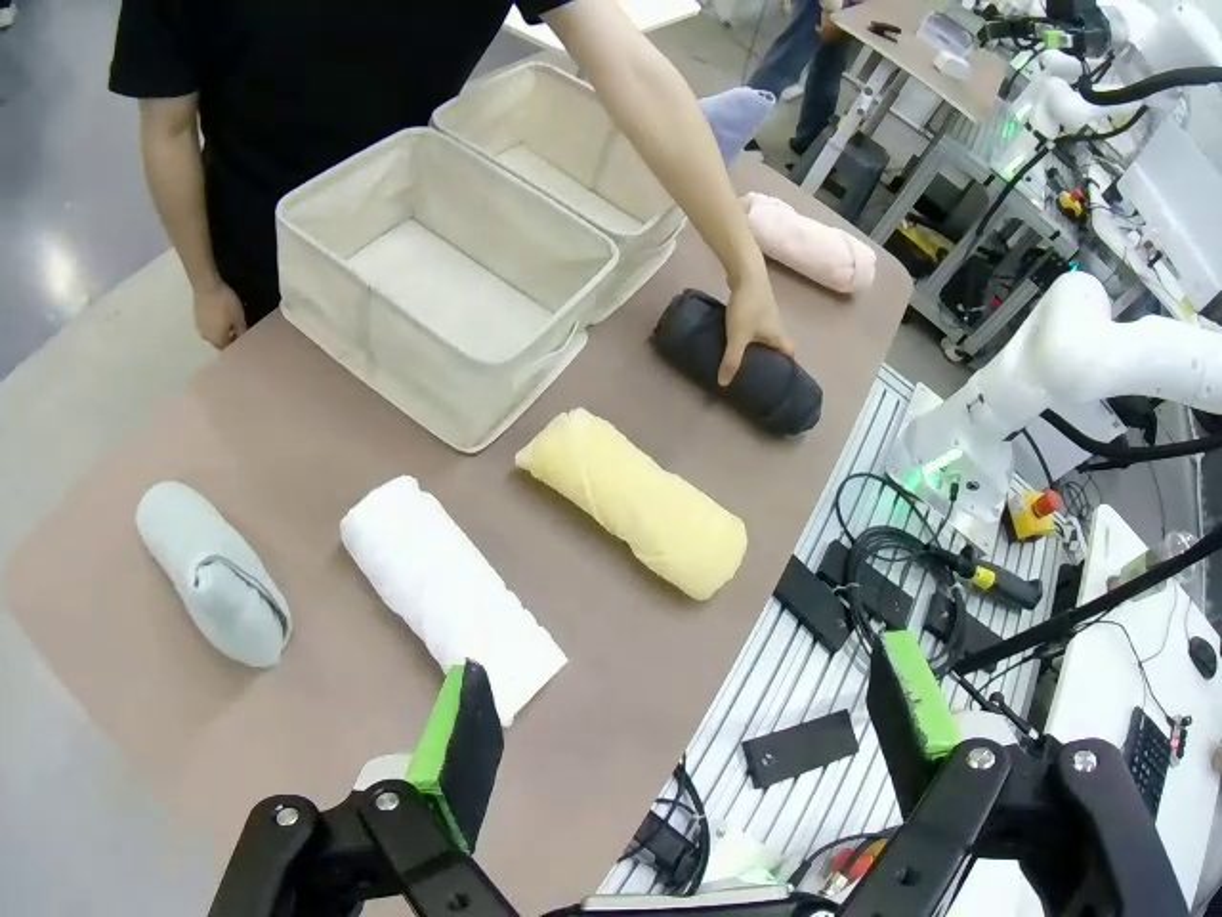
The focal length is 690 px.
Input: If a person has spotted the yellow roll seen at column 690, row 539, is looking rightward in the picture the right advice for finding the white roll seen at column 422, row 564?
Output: no
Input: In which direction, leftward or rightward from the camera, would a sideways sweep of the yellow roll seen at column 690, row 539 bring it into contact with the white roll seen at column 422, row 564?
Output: leftward
